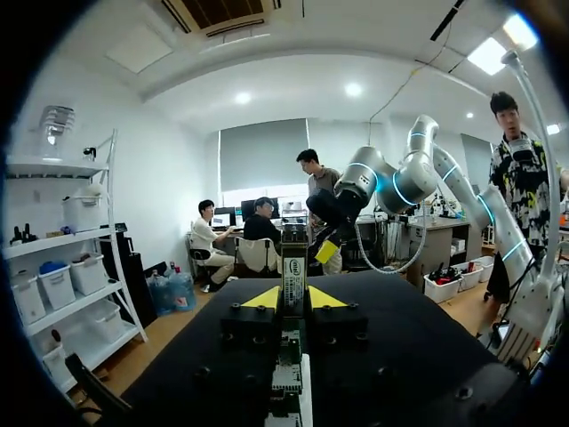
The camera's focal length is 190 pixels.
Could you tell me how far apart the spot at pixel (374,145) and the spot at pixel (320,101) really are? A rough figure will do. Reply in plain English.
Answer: A string stretched from the spot at pixel (374,145) to the spot at pixel (320,101) would measure 124 centimetres.
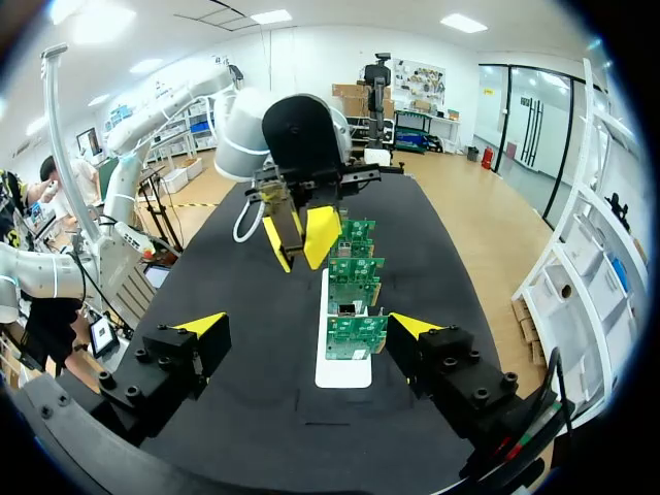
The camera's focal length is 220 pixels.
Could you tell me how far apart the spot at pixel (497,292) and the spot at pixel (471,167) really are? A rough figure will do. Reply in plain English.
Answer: A string stretched from the spot at pixel (497,292) to the spot at pixel (471,167) would measure 284 centimetres.
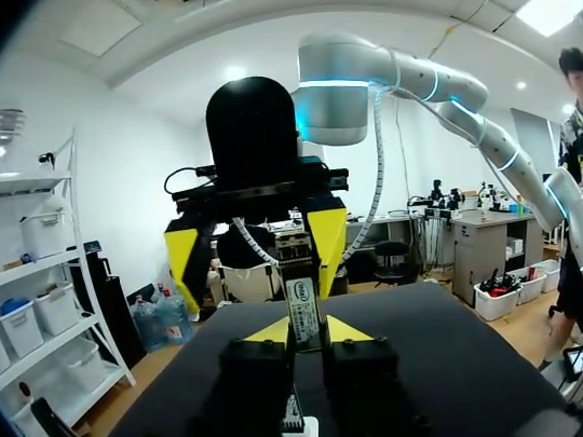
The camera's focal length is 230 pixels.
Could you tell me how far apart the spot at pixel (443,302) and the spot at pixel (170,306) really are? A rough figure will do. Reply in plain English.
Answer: A string stretched from the spot at pixel (443,302) to the spot at pixel (170,306) would measure 192 centimetres.
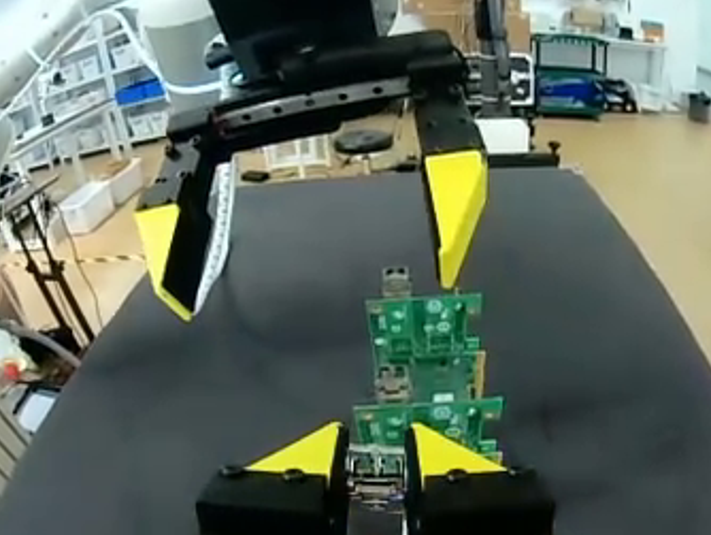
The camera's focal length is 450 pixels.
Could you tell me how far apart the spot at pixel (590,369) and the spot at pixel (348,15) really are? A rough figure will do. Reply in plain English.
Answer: A string stretched from the spot at pixel (590,369) to the spot at pixel (348,15) would measure 35 centimetres.
